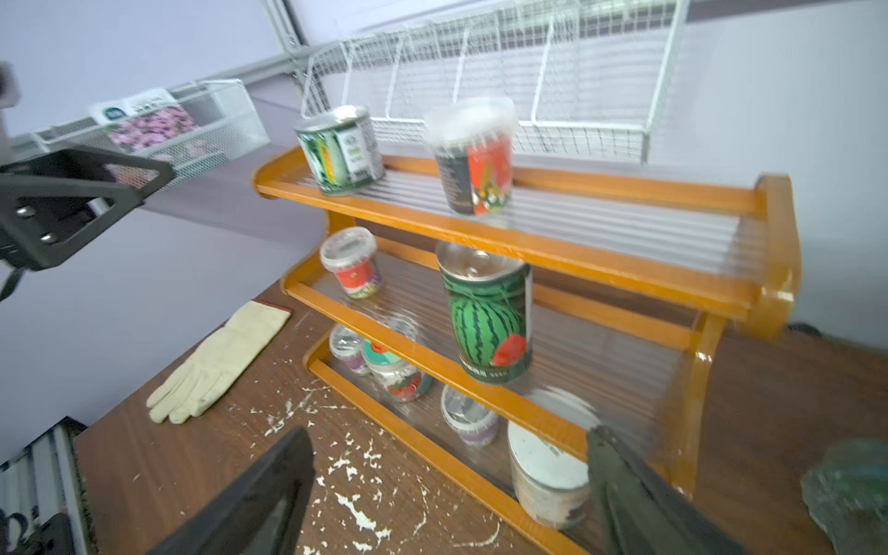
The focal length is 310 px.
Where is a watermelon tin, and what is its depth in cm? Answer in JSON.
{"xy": [488, 282], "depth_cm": 21.6}
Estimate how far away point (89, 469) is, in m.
0.493
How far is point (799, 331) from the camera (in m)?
0.417
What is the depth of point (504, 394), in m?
0.278
